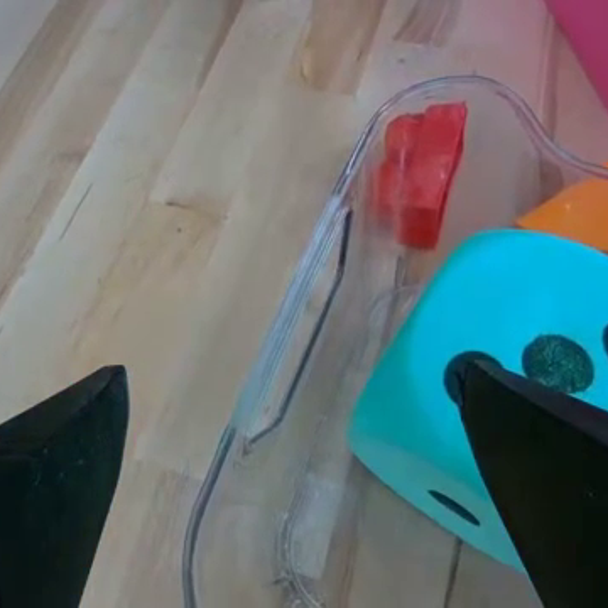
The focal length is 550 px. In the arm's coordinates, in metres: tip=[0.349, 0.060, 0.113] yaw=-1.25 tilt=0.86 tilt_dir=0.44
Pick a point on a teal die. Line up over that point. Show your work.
Teal die: at (534, 304)
Spot straight below the gripper: (326, 494)
Offset right in the image ≈ 0.062 m
Offset up in the image ≈ 0.035 m
Image right, in the arm's axes = (cos(yaw), sin(yaw)) = (cos(-1.25), sin(-1.25)) = (0.315, -0.949)
Image up, in the arm's axes = (-sin(yaw), cos(yaw)) = (0.949, 0.315)
Move = offset right × image right + offset up × image up = 0.062 × (0.315, -0.949) + 0.035 × (0.949, 0.315) = (0.053, -0.048) m
Target = tip + move = (0.349, 0.060) + (0.053, -0.048) = (0.402, 0.012) m
Length of the move = √(0.053² + (-0.048)²) = 0.072 m
Lined up before the move (within 0.02 m)? 0.072 ≥ 0.02, so no
